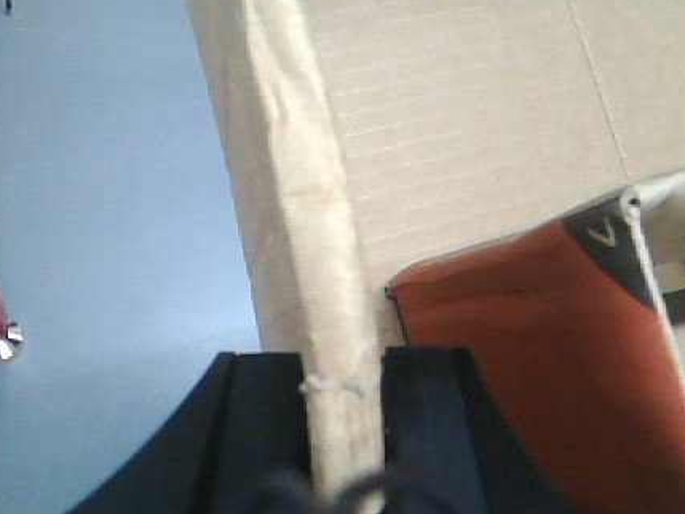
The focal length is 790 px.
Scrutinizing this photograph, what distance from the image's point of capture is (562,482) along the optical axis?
227 mm

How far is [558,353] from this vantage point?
0.701 ft

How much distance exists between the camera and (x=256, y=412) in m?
0.101

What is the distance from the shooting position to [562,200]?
0.993 ft

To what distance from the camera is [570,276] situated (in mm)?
200

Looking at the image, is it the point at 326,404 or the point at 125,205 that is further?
the point at 125,205

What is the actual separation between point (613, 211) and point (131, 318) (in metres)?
1.017

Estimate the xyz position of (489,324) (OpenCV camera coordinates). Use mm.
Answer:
(44, 20, 239)

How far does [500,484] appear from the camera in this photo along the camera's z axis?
0.288 ft

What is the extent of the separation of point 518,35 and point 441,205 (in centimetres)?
8.1

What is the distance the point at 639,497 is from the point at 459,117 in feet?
0.500

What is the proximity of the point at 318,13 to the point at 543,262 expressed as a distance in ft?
0.478

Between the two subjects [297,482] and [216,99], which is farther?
[216,99]

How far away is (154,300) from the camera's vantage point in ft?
3.734

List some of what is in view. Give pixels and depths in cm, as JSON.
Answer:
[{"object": "orange-brown panel", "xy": [554, 388], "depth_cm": 22.0}]

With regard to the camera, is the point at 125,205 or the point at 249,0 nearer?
the point at 249,0

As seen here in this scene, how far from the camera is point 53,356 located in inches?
43.45

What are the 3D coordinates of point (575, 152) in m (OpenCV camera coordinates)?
(0.091, -0.041, 0.307)
